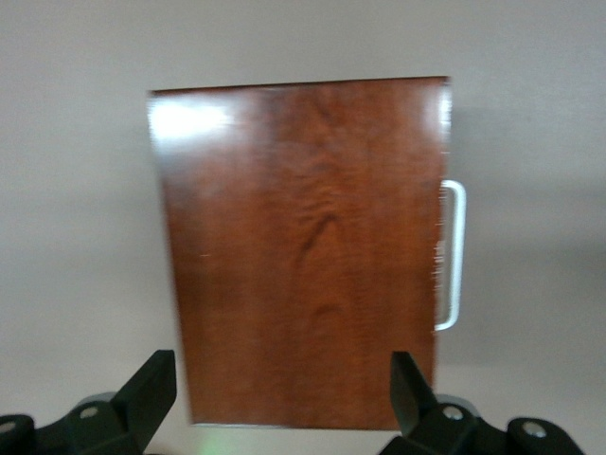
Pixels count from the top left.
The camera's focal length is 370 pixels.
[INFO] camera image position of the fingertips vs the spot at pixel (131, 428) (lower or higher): higher
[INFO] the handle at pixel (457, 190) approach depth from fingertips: 22.3 cm
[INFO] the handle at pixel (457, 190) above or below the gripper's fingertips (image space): above
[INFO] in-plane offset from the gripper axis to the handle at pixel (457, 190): right by 16.7 cm / up by 8.6 cm
